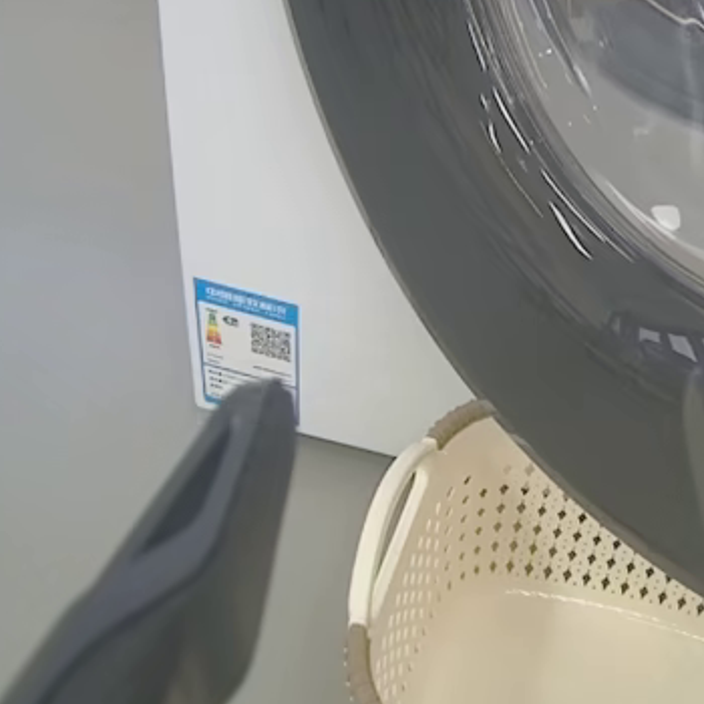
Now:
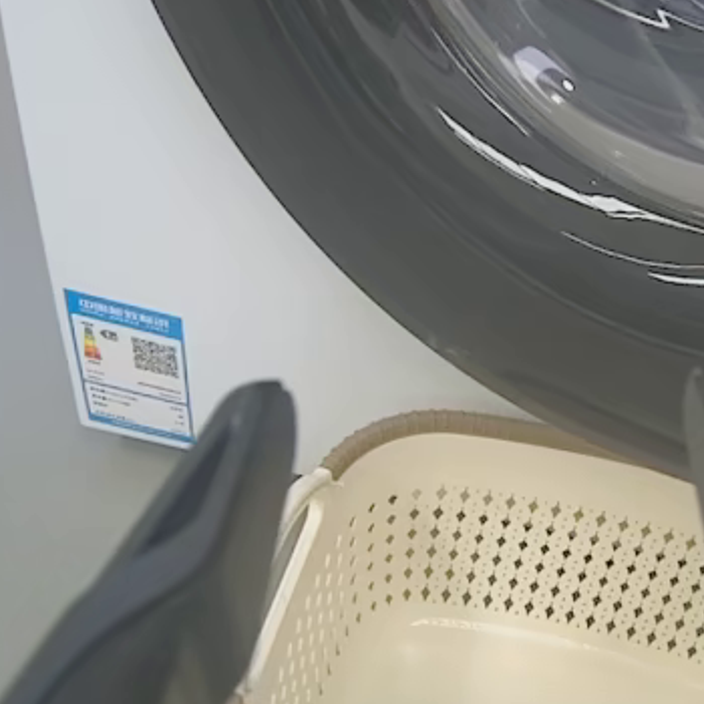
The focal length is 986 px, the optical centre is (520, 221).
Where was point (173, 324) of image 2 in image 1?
[290, 311]
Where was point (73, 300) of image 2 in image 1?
[201, 288]
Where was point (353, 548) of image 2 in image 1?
[448, 516]
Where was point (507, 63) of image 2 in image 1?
[585, 82]
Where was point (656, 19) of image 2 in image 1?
out of view
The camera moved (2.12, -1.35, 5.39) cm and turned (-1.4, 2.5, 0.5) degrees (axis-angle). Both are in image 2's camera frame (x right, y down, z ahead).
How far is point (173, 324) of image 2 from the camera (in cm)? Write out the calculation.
Match in image 1: (290, 311)
Lens distortion: small
Without the rotation = (290, 311) rotated by (1.4, -2.5, -0.5) degrees = (245, 290)
Shift in x = 245 - 173 = 72 px
Pixels from centre = 245 - 520 = -275 px
Depth = (focal length · move right - pixels from centre · move ahead) / shift = (986 · 2.12 - (-275) · 5.39) / 72 = (2090.32 - (-1482.25)) / 72 = 3572.57 / 72 = 49.6 cm
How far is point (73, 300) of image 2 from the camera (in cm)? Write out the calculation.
Match in image 1: (201, 288)
Lens distortion: small
Without the rotation = (201, 288) rotated by (1.4, -2.5, -0.5) degrees = (154, 268)
Shift in x = 154 - 73 = 81 px
Pixels from centre = 154 - 520 = -366 px
Depth = (focal length · move right - pixels from centre · move ahead) / shift = (986 · 2.12 - (-366) · 5.39) / 81 = (2090.32 - (-1972.74)) / 81 = 4063.06 / 81 = 50.2 cm
